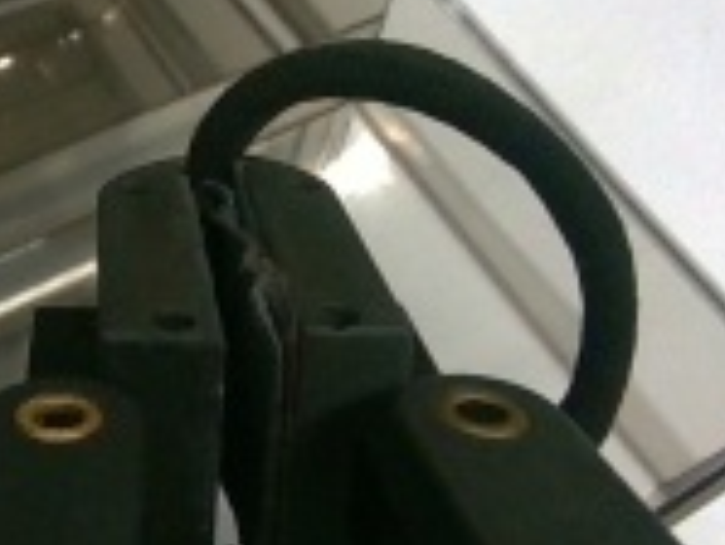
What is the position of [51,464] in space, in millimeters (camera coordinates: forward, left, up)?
(65, 20, -12)

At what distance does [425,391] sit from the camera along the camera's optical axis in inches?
3.16

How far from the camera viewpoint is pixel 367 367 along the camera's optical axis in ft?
0.268

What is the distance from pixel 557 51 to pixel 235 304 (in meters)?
0.202

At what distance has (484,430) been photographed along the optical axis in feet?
0.251

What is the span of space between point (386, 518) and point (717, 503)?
15.7 cm

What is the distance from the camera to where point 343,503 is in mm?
84

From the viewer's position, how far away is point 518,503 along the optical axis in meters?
0.069

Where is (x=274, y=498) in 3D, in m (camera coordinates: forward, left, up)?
(0.083, 0.007, -0.017)

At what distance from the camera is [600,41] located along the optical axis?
281 millimetres

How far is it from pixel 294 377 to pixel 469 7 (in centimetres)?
21.3

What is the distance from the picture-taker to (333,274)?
0.088 m

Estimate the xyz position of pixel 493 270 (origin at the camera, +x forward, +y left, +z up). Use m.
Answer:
(0.236, -0.026, 0.001)

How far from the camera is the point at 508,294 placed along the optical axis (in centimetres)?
23.4

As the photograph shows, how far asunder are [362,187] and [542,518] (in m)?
0.175

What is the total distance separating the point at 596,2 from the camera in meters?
0.288
